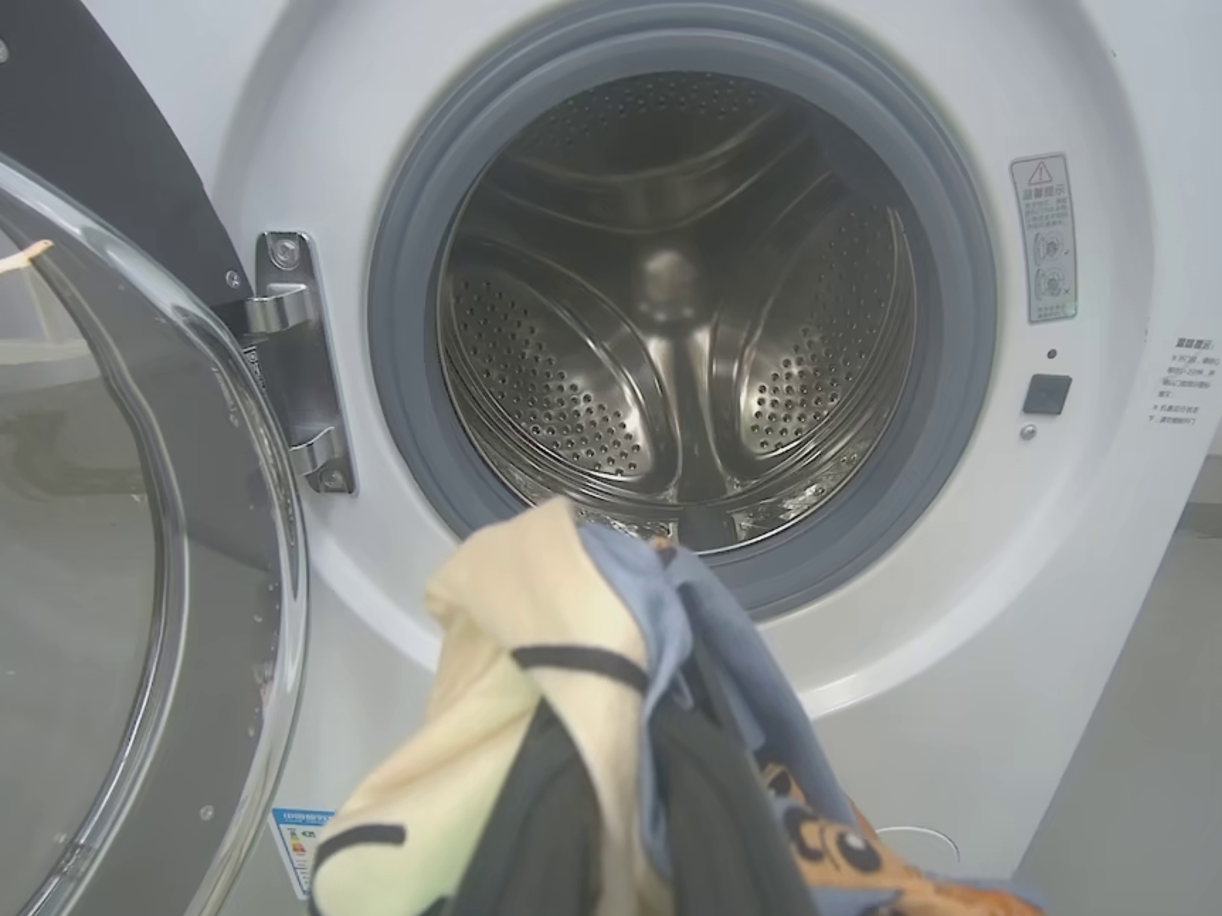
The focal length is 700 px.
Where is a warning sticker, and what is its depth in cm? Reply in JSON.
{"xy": [1039, 175], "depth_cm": 33.8}
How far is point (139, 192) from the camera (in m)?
0.259
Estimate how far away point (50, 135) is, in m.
0.224
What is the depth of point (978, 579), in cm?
43.5
